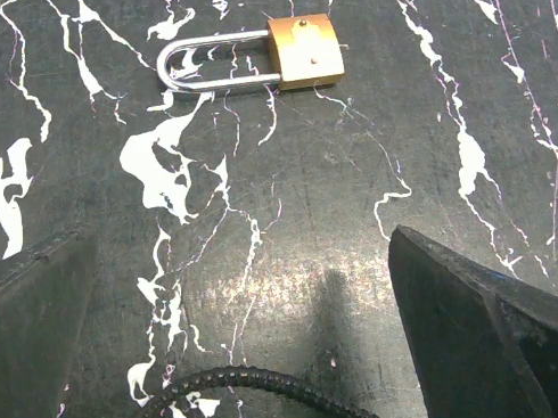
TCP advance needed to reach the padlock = 0.088 m
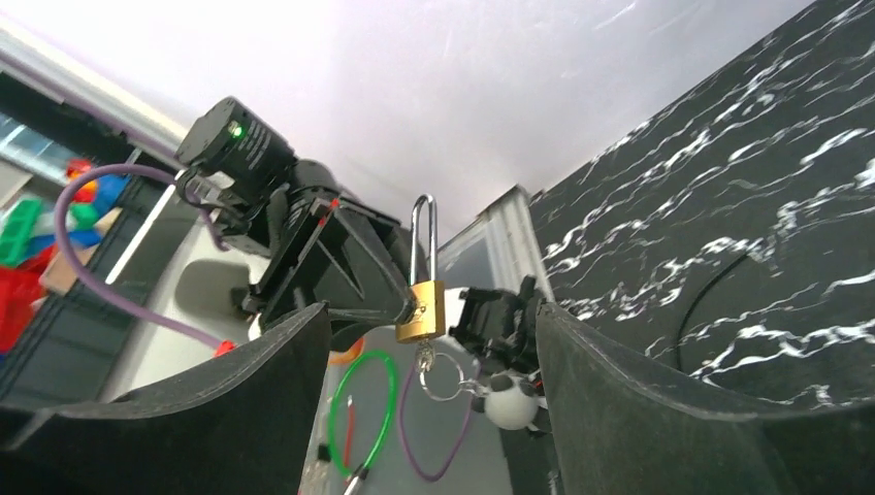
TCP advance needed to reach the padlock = 0.029 m
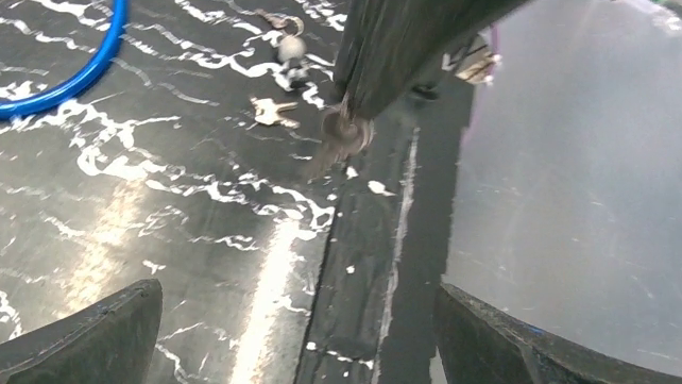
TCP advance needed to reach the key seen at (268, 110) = 0.286 m
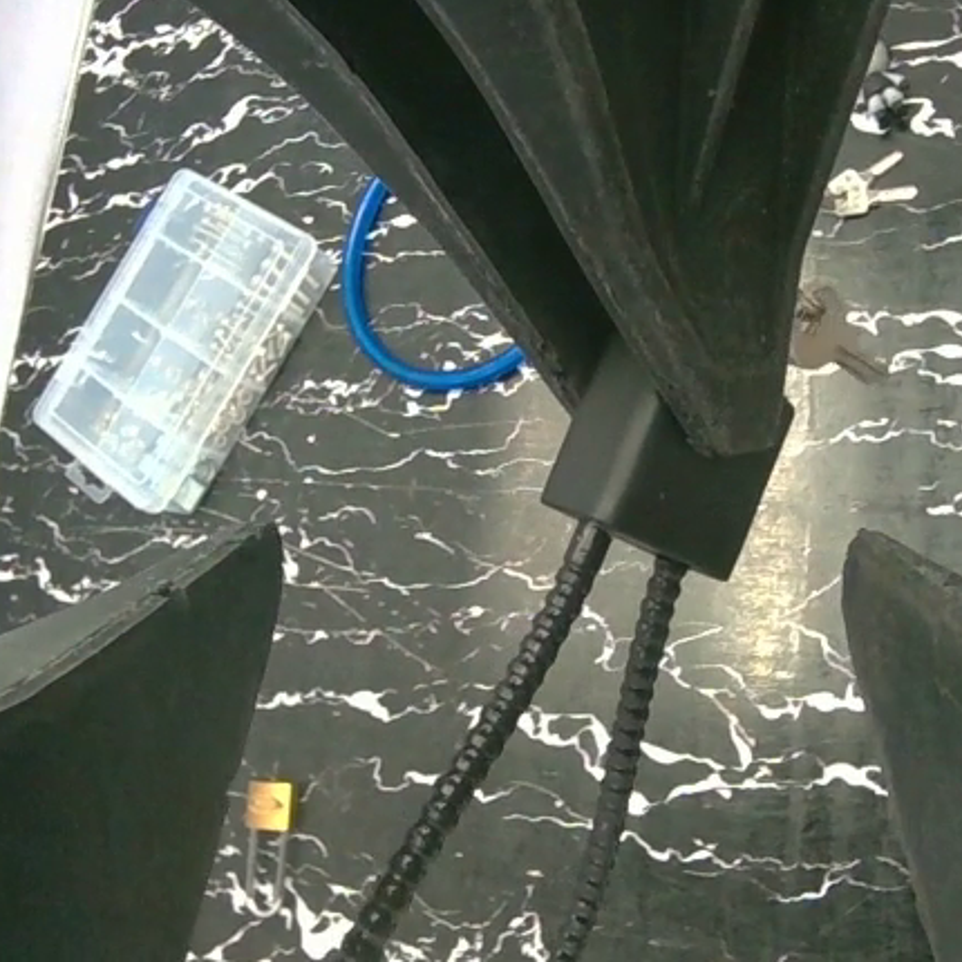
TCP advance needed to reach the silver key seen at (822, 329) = 0.286 m
